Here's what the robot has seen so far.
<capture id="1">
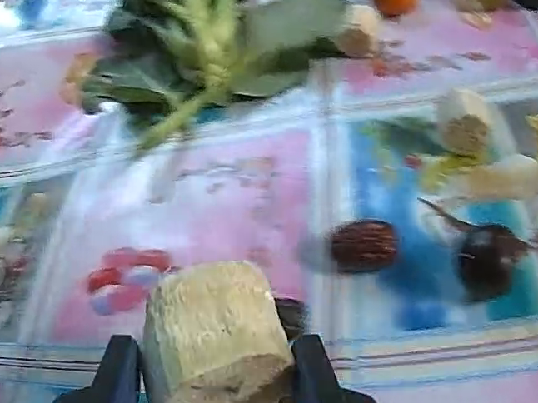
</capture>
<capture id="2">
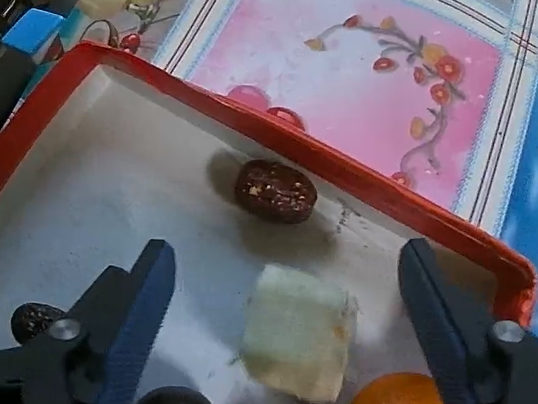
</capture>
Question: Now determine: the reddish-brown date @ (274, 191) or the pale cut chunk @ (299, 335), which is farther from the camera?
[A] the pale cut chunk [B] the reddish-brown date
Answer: B

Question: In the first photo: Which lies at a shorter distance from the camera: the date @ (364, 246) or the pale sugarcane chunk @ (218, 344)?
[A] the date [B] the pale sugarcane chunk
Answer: B

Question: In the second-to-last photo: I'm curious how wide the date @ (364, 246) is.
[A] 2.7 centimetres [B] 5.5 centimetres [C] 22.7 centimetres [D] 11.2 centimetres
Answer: A

